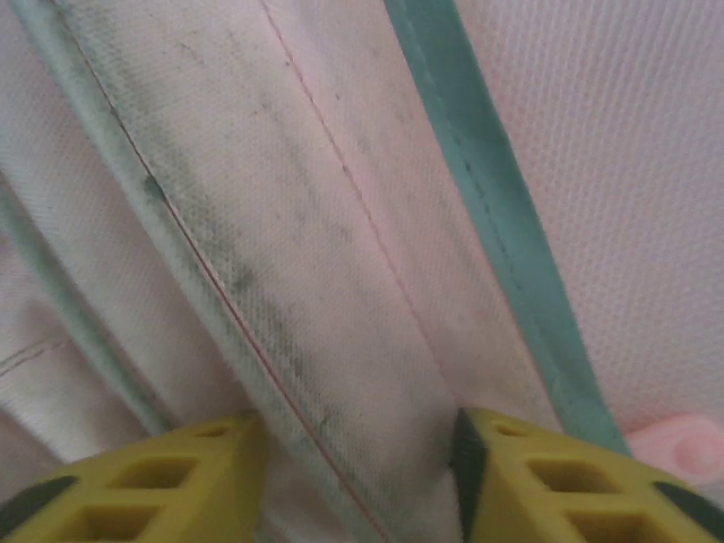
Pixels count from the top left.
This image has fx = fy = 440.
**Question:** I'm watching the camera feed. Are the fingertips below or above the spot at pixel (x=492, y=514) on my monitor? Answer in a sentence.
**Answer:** In the picture, the fingertips are above the spot at pixel (x=492, y=514).

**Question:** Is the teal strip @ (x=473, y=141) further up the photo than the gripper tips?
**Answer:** Yes.

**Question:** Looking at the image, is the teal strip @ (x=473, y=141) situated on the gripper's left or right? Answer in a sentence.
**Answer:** Relative to my fingers, the teal strip @ (x=473, y=141) is on my right.

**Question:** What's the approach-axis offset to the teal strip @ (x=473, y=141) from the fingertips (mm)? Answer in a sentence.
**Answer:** Along the tool axis, the teal strip @ (x=473, y=141) sits beyond the tool tip by 25 millimeters.

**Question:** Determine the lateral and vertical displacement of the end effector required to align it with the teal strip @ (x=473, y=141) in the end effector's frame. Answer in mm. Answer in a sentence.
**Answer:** The in-plane displacement from the gripper axis to the teal strip @ (x=473, y=141) amounts to 21 millimeters right and 57 millimeters up.

